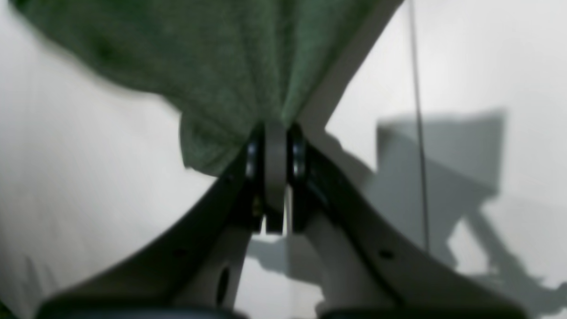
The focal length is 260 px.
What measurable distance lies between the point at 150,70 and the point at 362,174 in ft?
0.441

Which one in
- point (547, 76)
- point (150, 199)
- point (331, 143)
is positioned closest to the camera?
point (547, 76)

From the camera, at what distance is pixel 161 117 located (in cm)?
17.0

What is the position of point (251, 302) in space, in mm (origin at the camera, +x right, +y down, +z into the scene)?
(-22, 97, 172)

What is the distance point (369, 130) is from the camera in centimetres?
11.6

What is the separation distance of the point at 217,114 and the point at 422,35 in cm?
9.8

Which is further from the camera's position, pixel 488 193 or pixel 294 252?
pixel 294 252

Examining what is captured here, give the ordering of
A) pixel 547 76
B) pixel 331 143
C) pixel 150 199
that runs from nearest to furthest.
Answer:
pixel 547 76, pixel 331 143, pixel 150 199

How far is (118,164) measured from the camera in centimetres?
20.2

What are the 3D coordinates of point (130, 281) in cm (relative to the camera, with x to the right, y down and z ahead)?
(-2.8, 2.3, 4.7)

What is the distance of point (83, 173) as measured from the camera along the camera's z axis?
228 mm

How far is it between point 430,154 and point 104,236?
0.273 metres

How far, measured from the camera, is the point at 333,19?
104mm

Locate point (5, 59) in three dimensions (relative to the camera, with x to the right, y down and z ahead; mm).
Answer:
(-275, -99, 247)

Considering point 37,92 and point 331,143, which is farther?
point 37,92

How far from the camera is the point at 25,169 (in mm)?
279

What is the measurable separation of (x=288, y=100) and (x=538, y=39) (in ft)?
0.292

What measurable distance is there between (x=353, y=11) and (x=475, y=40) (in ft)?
0.150

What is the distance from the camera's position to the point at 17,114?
0.855ft

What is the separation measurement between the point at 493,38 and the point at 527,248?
0.265ft

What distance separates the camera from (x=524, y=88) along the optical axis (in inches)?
3.54

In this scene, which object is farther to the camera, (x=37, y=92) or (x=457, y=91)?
(x=37, y=92)

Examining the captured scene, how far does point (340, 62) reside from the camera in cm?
11.3
